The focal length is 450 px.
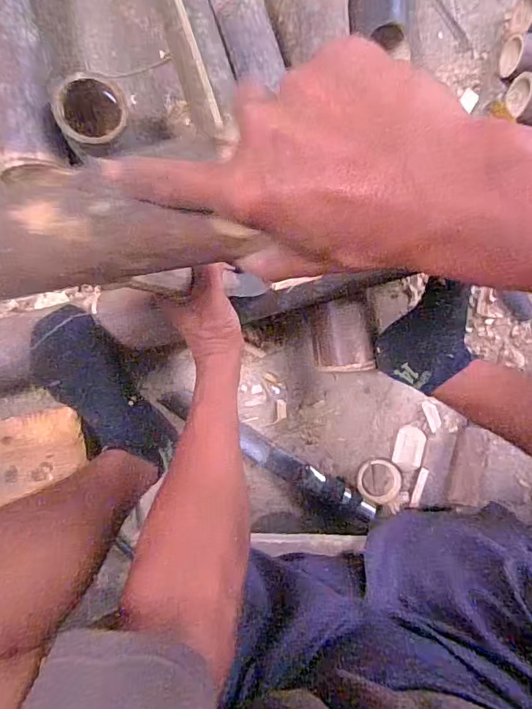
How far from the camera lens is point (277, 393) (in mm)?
637

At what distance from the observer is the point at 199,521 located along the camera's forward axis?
35.2cm

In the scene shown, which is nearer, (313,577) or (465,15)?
(313,577)

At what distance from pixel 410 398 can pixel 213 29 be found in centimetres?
54.8

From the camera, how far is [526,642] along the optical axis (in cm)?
37.5

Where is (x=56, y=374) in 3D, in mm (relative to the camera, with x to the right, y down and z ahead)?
(-234, 23, 509)

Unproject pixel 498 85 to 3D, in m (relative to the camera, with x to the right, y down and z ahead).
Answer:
(0.342, -0.396, 0.669)

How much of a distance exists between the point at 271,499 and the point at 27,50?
0.62 m

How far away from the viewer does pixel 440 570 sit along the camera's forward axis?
1.452 ft

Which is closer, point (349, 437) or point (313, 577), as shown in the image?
point (313, 577)

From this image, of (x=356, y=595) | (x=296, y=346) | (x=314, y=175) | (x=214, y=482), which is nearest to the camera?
(x=314, y=175)

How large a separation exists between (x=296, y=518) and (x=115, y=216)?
0.51 m

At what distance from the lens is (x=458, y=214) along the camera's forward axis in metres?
0.17

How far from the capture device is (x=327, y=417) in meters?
0.65

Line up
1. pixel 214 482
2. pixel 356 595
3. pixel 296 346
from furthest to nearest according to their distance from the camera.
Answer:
pixel 296 346, pixel 356 595, pixel 214 482

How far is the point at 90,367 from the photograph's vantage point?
514 millimetres

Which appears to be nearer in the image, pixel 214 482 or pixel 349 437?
pixel 214 482

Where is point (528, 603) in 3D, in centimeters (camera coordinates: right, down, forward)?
(22.5, 21.4, 39.0)

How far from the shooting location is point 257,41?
555 millimetres

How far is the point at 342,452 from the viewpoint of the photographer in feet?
2.16

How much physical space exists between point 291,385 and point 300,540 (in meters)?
0.20

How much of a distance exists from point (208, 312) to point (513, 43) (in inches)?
23.96

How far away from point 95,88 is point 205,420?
38.6 centimetres
